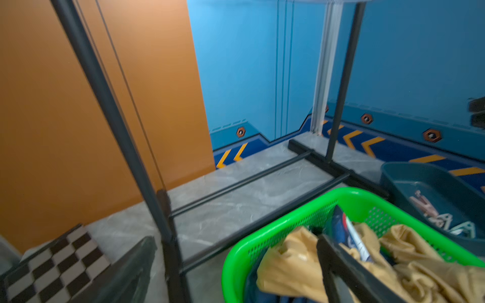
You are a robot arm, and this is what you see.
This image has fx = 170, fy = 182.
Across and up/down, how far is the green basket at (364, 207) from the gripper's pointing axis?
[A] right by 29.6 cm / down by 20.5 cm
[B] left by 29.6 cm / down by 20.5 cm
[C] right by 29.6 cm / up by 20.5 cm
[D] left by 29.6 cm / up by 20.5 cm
A

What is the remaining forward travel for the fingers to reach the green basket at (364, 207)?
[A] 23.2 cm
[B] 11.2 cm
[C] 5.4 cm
A

